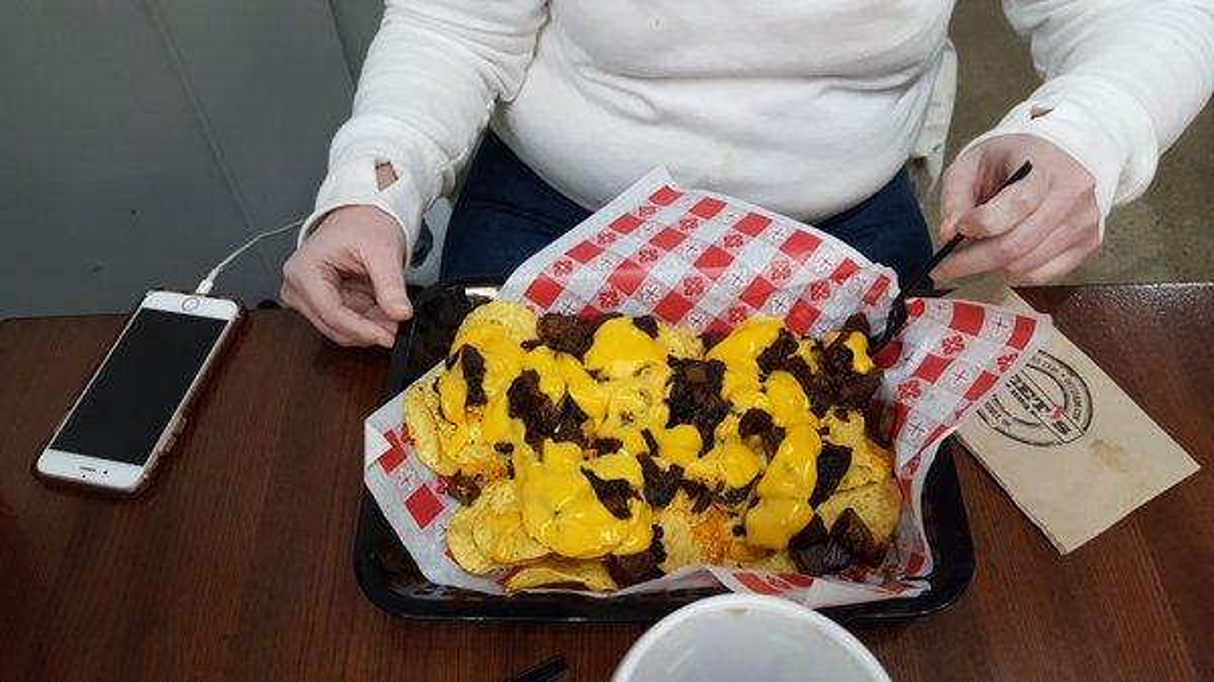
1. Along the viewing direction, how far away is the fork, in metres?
Around 0.673 m.
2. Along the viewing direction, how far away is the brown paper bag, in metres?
Around 0.678 m.
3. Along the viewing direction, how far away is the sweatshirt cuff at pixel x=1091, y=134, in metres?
Around 0.688 m.
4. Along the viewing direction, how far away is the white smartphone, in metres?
Around 0.708 m.
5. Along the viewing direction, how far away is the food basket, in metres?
Around 0.604 m.
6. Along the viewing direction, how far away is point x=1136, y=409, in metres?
Around 0.687 m.
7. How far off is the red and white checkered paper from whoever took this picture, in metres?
Around 0.731 m.
